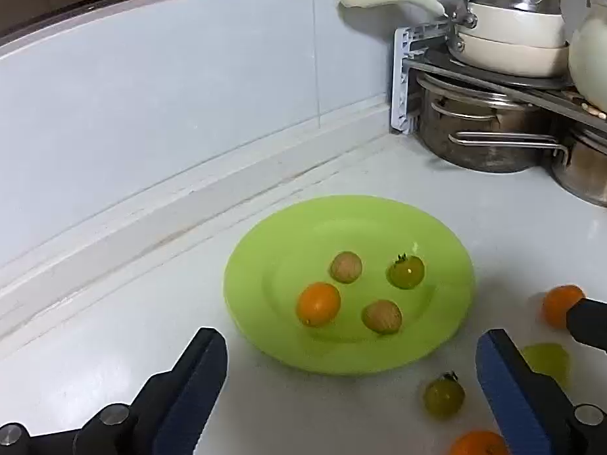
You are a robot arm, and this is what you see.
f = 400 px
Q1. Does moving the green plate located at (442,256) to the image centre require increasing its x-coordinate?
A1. no

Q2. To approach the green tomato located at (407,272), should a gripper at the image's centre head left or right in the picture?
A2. right

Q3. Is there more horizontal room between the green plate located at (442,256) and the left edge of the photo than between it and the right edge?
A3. yes

